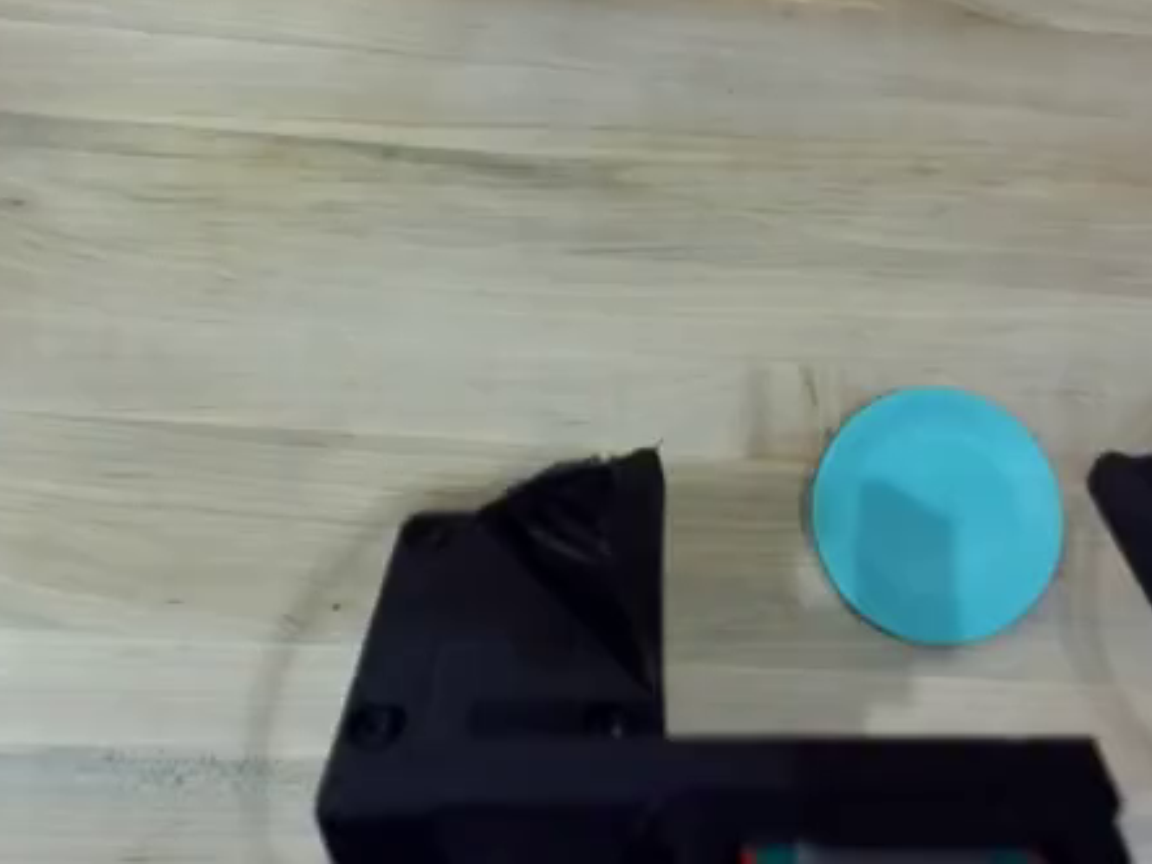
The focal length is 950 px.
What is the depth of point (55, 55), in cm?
44.1
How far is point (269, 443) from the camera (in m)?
0.420
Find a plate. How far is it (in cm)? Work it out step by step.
Location: (934, 519)
Opposite edges: (936, 386), (936, 644)
Size in the image = 644 - 386 = 258 px
Real size ≈ 11.6 cm
Distance = focal length × real size / size in the image = 950 × 11.6 / 258 = 42.7 cm
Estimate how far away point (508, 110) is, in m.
0.453
